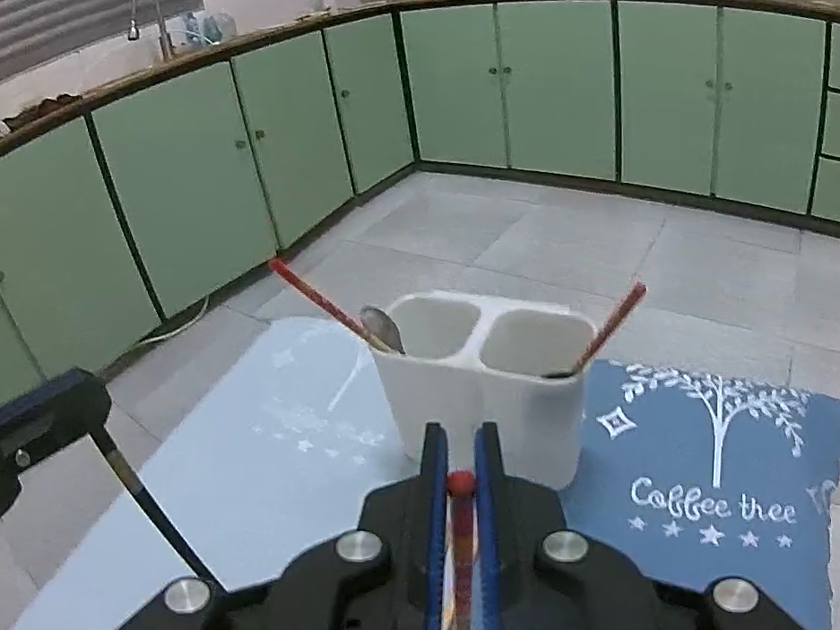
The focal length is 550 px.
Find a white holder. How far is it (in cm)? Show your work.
Location: (474, 365)
Edges: (378, 373), (583, 400)
Apparent span = √((583 − 378)² + (400 − 373)²) = 207 px
True span ≈ 14.0 cm
Depth = focal length × true span ÷ apparent span = 550 × 14.0 ÷ 207 = 37.2 cm
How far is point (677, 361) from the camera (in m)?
1.227
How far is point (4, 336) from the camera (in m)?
1.082
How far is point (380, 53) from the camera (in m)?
2.066
